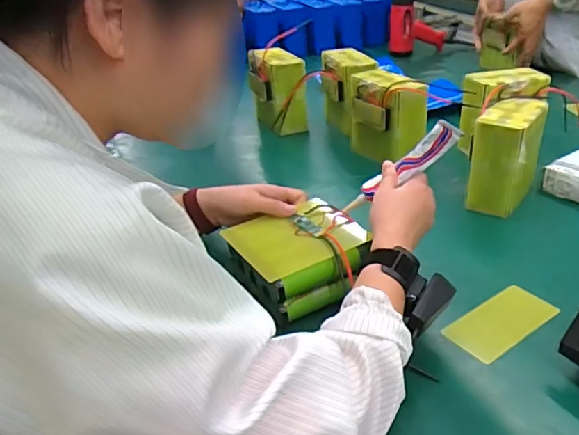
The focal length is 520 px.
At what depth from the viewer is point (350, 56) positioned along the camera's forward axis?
1092 mm

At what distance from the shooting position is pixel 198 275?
1.169 ft

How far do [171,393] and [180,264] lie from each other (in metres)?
0.080

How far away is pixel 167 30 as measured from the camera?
422mm

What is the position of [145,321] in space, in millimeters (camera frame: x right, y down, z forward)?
(-83, 63, 321)

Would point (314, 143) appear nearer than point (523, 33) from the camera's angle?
Yes

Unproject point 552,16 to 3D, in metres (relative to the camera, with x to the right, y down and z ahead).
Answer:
(0.697, -0.529, 1.312)

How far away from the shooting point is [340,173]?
1.164 meters

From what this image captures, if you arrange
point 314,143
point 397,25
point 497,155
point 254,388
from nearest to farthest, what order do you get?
point 254,388
point 497,155
point 314,143
point 397,25

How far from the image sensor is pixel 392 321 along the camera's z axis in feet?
1.432

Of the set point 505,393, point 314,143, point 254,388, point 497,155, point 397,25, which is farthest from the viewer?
point 397,25

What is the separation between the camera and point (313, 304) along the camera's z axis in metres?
0.594

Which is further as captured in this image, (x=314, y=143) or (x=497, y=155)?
(x=314, y=143)

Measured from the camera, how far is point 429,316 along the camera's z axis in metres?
0.487

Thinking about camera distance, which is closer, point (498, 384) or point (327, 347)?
point (327, 347)

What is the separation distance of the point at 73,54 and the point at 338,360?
0.949 ft

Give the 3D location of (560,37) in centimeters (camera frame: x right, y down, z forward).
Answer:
(73.1, -48.3, 133.0)

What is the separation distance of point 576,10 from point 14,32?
130.8cm

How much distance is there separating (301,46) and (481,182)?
103.6cm

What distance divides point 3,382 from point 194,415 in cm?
10.6

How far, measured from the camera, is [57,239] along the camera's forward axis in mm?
317

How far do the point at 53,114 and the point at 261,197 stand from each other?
0.288m

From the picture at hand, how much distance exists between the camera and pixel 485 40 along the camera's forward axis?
1.417 m
